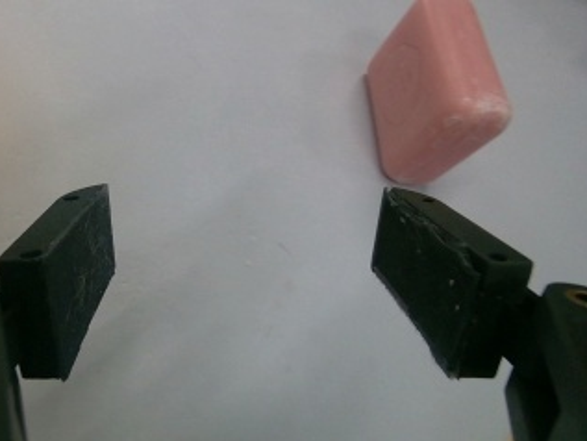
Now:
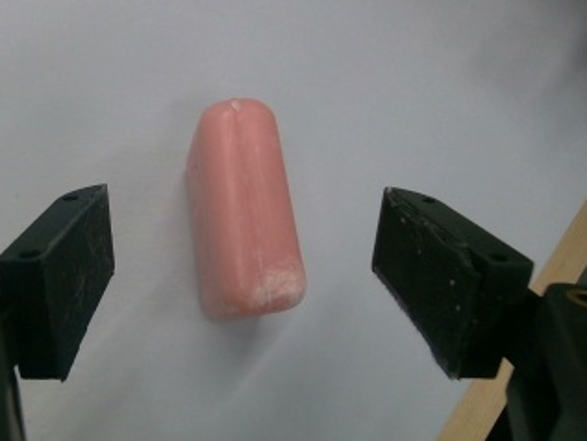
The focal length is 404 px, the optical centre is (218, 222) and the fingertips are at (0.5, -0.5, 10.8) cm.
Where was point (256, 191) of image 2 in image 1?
[469, 44]
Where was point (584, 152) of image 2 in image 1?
out of view
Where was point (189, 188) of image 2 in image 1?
[371, 82]
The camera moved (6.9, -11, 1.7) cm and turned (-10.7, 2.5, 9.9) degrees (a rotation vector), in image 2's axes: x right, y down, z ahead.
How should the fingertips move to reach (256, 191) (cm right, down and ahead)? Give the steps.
Match in image 1: (469, 44)
Lens distortion: small
With the camera's turn undone = (469, 44) rotated by (10.7, -2.5, -9.9) degrees = (429, -94)
Shift in y = -94 - 191 = -285 px
Pixels from centre = -94 - 222 = -316 px
Depth = (focal length · move down - pixels from centre · move ahead) / shift = (404 · (-11) - (-316) · 1.7) / (-285) = (-4444 - (-537.2)) / (-285) = -3906.8 / (-285) = 13.7 cm
Right of the camera = (x - centre x) · depth / focal length = (256 - 218) · 13.7 / 404 = 1.3 cm
Down from the camera = (y - centre y) · depth / focal length = (191 - 222) · 13.7 / 404 = -1.1 cm
From the fingertips = (right, down, depth) - fingertips = (1.3, -1.1, 13.7) - (0.5, -0.5, 10.8) = (0.8, -0.6, 2.9) cm
Would the fingertips close on that exact spot? no
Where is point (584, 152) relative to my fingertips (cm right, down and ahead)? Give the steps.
Match in image 1: out of view, so can't triangulate
Depth ≈ 24.2 cm
Right of the camera ≈ 22.2 cm
Down from the camera ≈ -4.2 cm
From the fingertips = (right, down, depth) - fingertips = (22.2, -4.2, 24.2) - (0.5, -0.5, 10.8) = (21.7, -3.7, 13.4) cm
Would the fingertips close on that exact spot? no
